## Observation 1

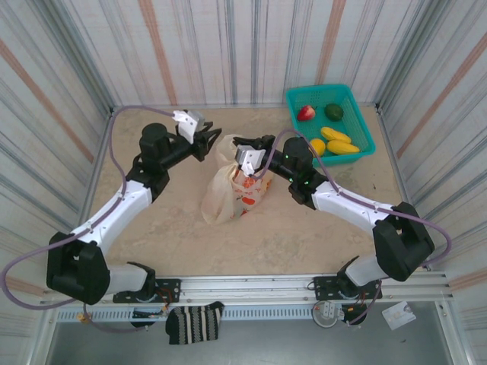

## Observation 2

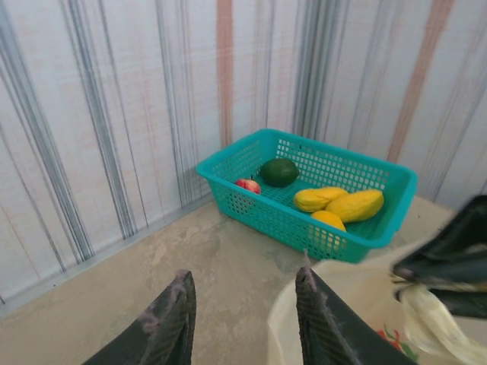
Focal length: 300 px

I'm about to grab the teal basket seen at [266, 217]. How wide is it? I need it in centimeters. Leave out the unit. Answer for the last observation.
35.6

